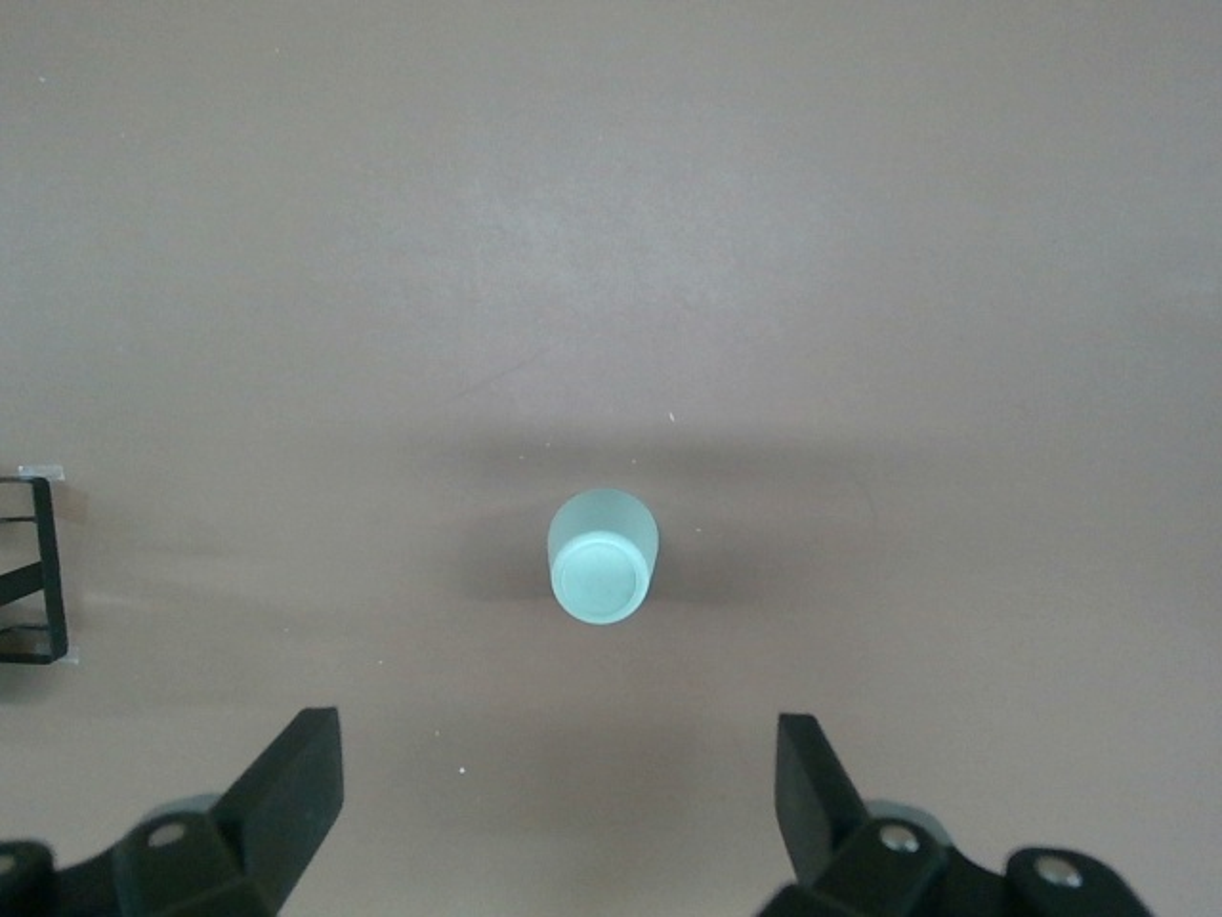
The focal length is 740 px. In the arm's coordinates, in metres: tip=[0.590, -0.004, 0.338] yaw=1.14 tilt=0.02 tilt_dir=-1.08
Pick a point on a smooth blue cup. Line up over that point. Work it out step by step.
Smooth blue cup: at (604, 533)
Where the gripper would land: (601, 482)
Offset right in the picture ≈ 0.003 m
Offset up in the picture ≈ -0.018 m
Picture right, in the arm's axes = (cos(yaw), sin(yaw)) = (cos(1.14), sin(1.14)) = (0.418, 0.909)
Picture up, in the arm's axes = (-sin(yaw), cos(yaw)) = (-0.909, 0.418)
Move = offset right · picture right + offset up · picture up = 0.003 · (0.418, 0.909) + (-0.018) · (-0.909, 0.418) = (0.018, -0.005) m
New position = tip + move = (0.590, -0.004) + (0.018, -0.005) = (0.608, -0.009) m
Length of the move = √(0.018² + (-0.005)²) = 0.019 m
Lined up before the move (within 0.02 m)? 0.019 < 0.02, so yes
